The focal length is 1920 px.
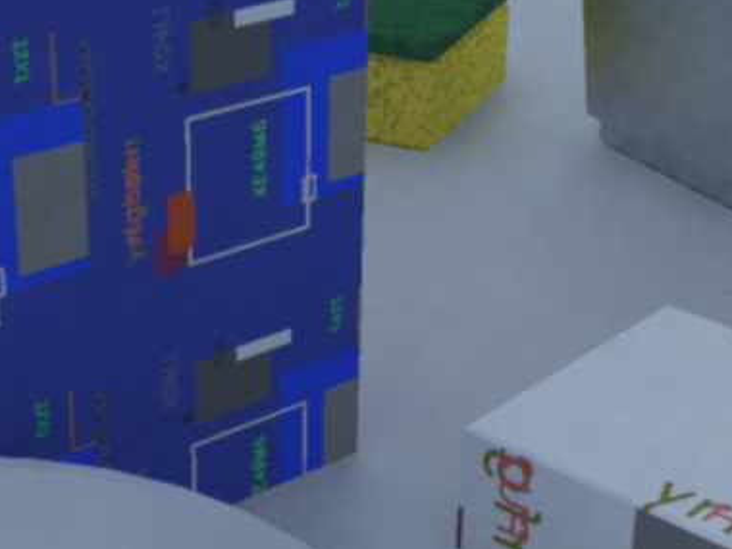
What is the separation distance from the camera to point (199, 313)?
1.168 ft

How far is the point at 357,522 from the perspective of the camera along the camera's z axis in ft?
1.234

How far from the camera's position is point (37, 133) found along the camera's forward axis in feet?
1.044

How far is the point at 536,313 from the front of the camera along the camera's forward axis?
0.459 metres

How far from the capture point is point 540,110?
57.9cm

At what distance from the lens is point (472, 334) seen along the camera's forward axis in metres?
0.448

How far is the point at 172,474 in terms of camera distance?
36.6 centimetres
